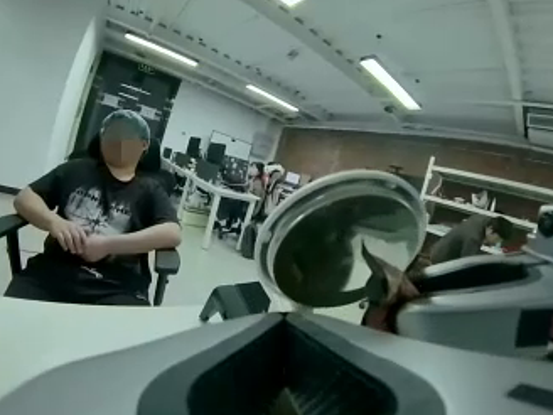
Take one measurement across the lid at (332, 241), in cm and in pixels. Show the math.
True span ≈ 12.1 cm
Endpoints: (270, 285), (411, 187)
Span in the image = √((411 − 270)² + (285 − 187)²) = 172 px
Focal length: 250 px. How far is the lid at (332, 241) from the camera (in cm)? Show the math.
Depth = focal length × true span / span in the image = 250 × 12.1 / 172 = 17.6 cm
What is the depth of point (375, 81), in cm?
355.1
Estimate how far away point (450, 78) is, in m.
2.685
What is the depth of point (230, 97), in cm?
480.1
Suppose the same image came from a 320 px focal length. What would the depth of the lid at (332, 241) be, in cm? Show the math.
Depth = focal length × true span / span in the image = 320 × 12.1 / 172 = 22.5 cm
